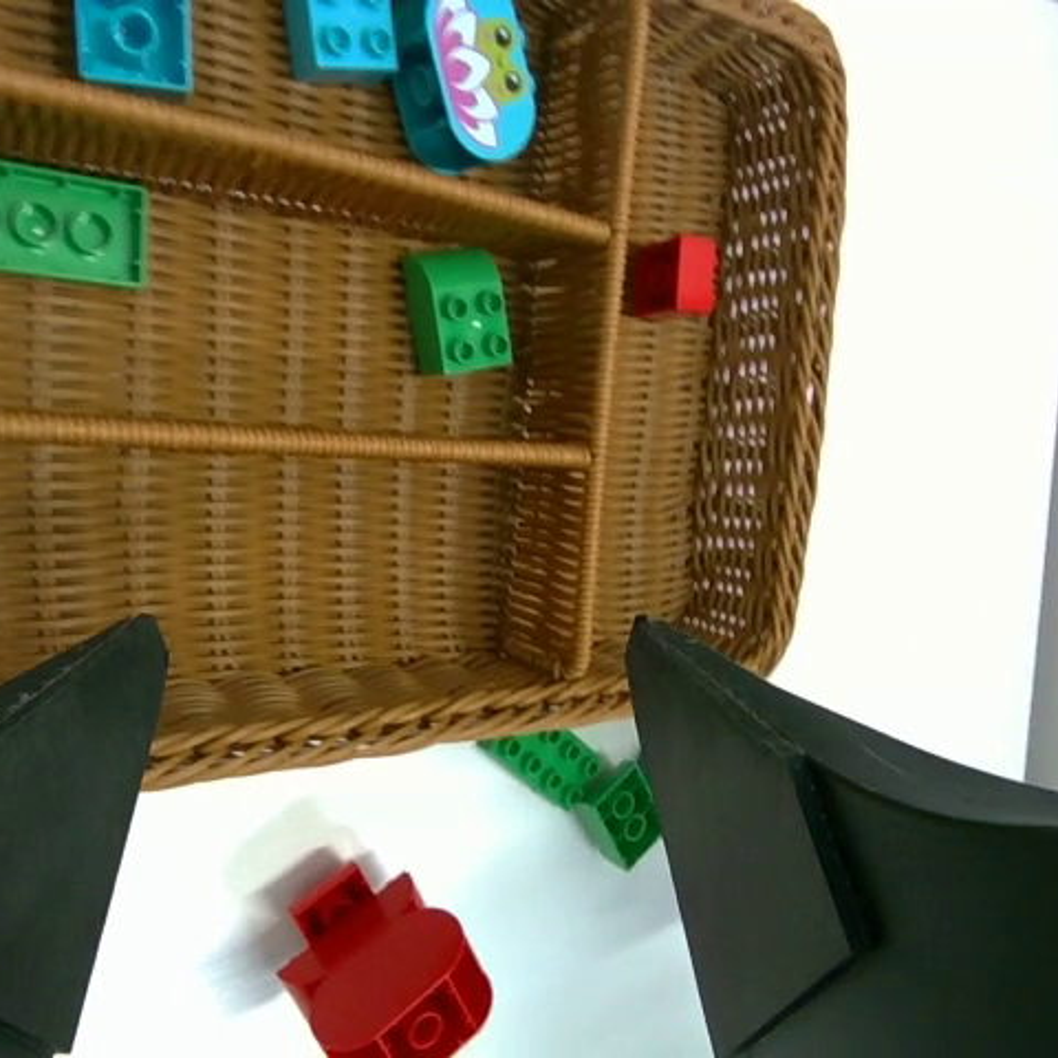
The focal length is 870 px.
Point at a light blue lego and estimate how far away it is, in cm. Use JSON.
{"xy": [131, 42], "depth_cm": 26.4}
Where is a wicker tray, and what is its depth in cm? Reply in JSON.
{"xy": [386, 560], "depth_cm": 35.0}
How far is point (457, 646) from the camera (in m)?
0.370
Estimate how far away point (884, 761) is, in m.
0.083
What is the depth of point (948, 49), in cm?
49.3
